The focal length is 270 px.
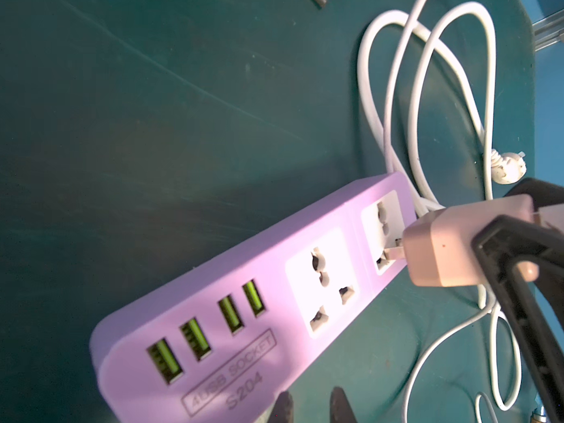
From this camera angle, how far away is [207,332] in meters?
0.083

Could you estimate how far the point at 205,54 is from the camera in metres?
0.122

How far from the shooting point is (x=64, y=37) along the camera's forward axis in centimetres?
9.8

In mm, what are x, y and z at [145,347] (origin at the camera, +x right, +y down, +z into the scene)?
(-36, 35, 75)

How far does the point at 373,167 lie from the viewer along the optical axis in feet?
0.593

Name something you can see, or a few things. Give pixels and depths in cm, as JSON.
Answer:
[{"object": "purple strip", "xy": [246, 312], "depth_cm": 9.0}]

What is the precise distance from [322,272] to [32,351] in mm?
96

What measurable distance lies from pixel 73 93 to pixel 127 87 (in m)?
0.015

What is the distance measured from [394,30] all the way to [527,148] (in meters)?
0.390

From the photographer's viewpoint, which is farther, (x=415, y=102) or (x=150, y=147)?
(x=415, y=102)

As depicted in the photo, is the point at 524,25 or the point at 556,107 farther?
the point at 556,107

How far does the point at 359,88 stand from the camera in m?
0.173

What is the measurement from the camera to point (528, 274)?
82 millimetres

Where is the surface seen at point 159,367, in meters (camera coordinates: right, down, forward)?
(-0.034, 0.041, 0.076)

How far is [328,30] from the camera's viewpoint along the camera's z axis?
0.164m

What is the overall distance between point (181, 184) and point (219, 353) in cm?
6.2

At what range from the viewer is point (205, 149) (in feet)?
0.391

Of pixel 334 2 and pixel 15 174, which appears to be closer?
pixel 15 174
